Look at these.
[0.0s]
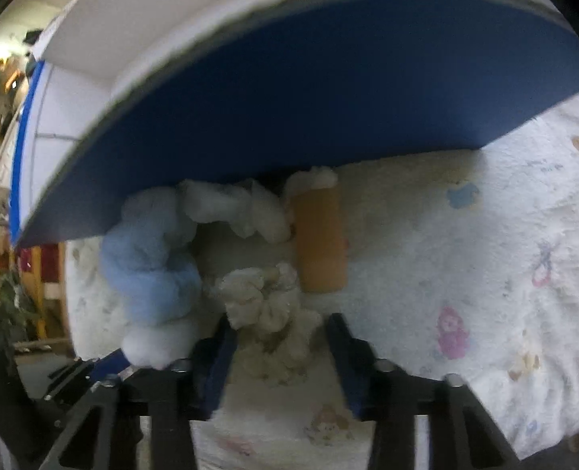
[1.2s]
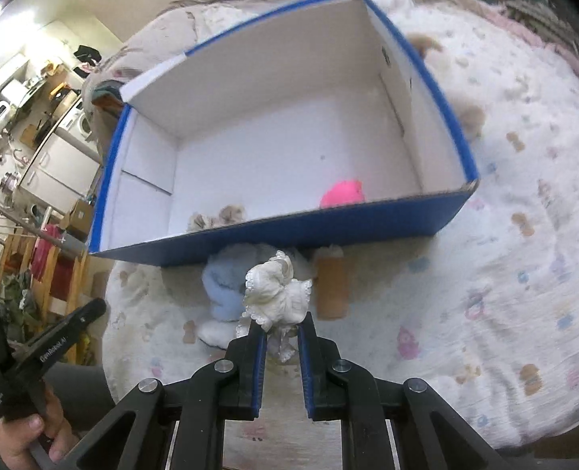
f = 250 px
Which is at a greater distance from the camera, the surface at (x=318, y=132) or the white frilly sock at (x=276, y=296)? surface at (x=318, y=132)
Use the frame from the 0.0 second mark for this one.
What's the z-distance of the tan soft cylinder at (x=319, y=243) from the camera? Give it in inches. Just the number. 4.9
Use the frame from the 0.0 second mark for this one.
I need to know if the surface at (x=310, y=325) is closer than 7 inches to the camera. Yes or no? Yes.
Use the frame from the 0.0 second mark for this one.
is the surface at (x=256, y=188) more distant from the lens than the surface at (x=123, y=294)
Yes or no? Yes.
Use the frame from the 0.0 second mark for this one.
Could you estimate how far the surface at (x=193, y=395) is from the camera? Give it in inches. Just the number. 2.6
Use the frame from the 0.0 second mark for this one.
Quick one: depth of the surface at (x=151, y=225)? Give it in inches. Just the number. 3.4
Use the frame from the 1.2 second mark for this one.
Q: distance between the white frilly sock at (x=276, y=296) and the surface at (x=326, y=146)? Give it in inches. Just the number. 8.1
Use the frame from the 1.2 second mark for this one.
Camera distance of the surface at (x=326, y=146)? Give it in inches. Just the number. 10.3
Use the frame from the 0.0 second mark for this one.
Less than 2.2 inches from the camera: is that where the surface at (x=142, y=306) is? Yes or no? No.
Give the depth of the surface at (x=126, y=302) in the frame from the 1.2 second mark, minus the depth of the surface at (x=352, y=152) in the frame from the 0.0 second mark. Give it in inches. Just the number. 7.9
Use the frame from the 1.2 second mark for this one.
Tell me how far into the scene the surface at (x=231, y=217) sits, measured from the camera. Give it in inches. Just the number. 10.6
